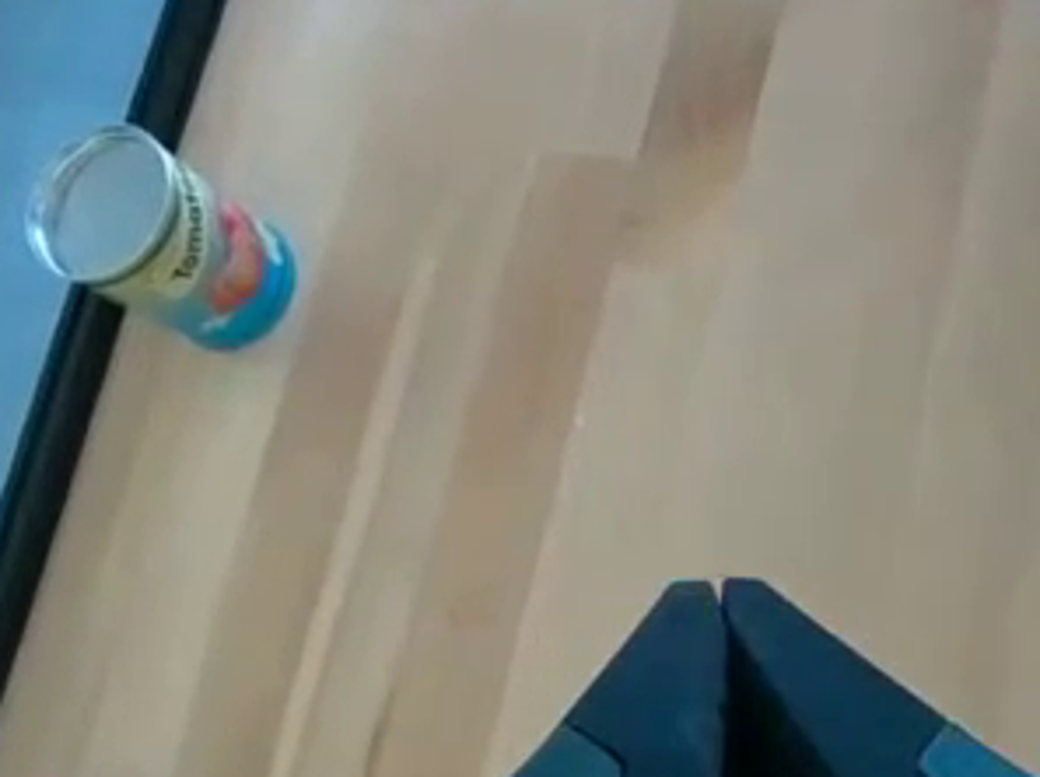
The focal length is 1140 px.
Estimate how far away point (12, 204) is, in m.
1.682
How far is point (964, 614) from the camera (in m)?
0.430
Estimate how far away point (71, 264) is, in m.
0.458
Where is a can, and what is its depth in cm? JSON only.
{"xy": [127, 225], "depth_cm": 45.5}
